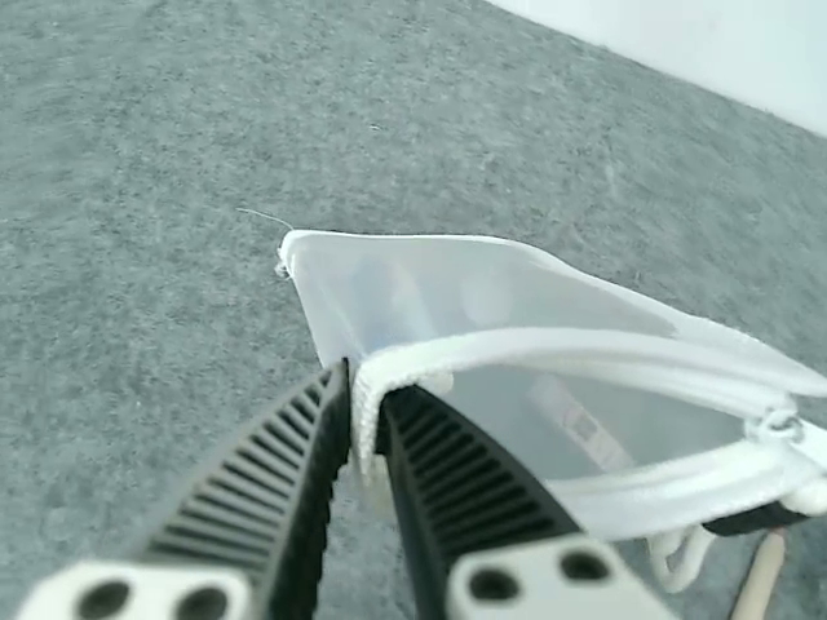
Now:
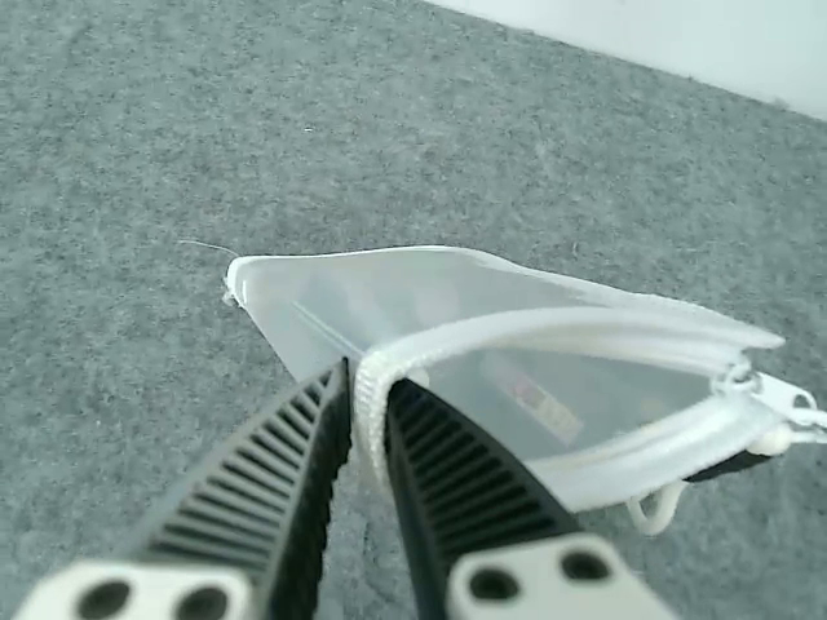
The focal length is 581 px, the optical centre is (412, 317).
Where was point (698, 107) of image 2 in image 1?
[775, 145]
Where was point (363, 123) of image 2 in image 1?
[429, 125]
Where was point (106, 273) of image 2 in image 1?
[159, 252]
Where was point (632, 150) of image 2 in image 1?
[703, 180]
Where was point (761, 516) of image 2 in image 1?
[812, 581]
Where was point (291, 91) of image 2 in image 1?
[359, 86]
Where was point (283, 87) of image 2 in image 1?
[351, 81]
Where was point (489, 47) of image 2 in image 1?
[562, 60]
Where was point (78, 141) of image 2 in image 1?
[142, 116]
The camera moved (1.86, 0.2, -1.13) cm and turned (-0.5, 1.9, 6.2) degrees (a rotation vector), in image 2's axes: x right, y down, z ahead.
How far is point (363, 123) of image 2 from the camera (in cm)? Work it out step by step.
In image 1: (429, 125)
Lens distortion: small
With the camera's turn undone = (429, 125) rotated by (0.5, -1.9, -6.2) degrees = (389, 120)
Parallax in x = 389 - 363 = 26 px
Pixels from centre = 389 - 412 = -23 px
Depth = (focal length * move right - pixels from centre * move ahead) / parallax = (581 * 1.86 - (-23) * (-1.13)) / 26 = (1080.66 - 25.99) / 26 = 1054.67 / 26 = 40.6 cm
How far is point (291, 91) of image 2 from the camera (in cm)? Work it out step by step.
In image 1: (359, 86)
Lens distortion: small
With the camera's turn undone = (359, 86) rotated by (0.5, -1.9, -6.2) degrees = (314, 87)
Parallax in x = 314 - 291 = 23 px
Pixels from centre = 314 - 412 = -98 px
Depth = (focal length * move right - pixels from centre * move ahead) / parallax = (581 * 1.86 - (-98) * (-1.13)) / 23 = (1080.66 - 110.74) / 23 = 969.92 / 23 = 42.2 cm
